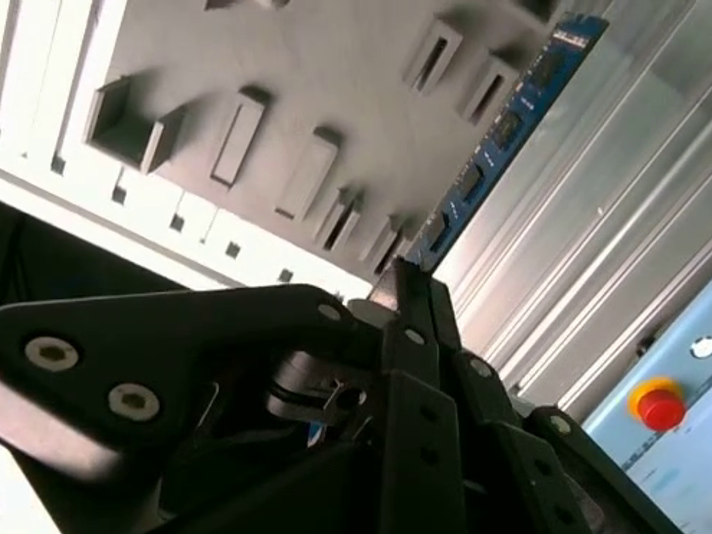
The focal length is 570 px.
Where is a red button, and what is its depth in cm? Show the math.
Position in the image: (659, 409)
Opposite edges: (645, 394), (677, 425)
Size in the image = sqrt((677 - 645)^2 + (425 - 394)^2) = 45 px
True size ≈ 3.0 cm
Depth = focal length * true size / size in the image = 570 * 3.0 / 45 = 38.0 cm
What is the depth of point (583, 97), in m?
0.329
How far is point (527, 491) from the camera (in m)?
0.090
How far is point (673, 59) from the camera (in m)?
0.317
